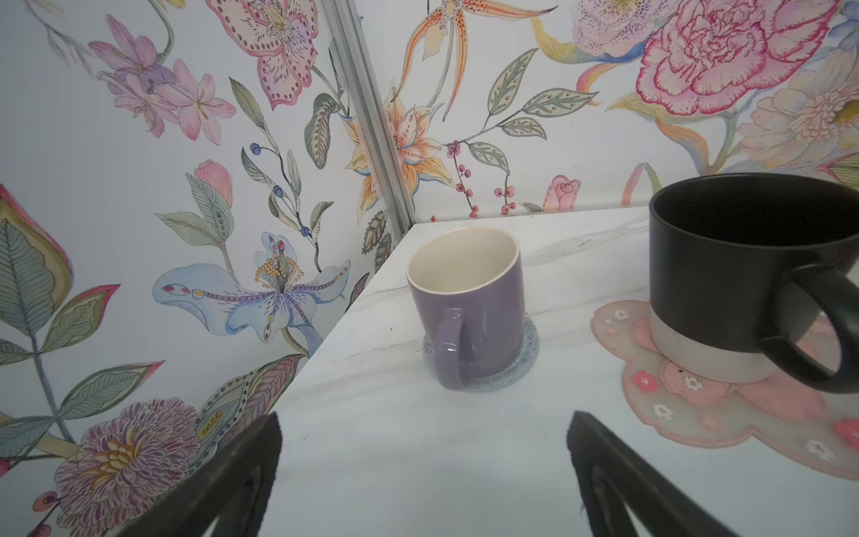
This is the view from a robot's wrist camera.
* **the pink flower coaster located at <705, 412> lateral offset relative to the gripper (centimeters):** 17.1 right
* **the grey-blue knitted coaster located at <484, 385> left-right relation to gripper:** right
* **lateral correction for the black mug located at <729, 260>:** right
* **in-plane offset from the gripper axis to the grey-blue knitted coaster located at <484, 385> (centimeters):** 4.7 right, 10.2 down
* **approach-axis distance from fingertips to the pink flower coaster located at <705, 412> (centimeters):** 6.2
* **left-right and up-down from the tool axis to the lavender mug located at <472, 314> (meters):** 0.031 right, 0.030 down
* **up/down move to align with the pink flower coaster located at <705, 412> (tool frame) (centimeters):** 7.2 down
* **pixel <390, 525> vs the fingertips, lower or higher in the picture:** lower
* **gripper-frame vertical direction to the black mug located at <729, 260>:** up
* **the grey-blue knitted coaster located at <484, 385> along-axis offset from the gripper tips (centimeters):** 11.0
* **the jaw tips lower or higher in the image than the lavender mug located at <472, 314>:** lower
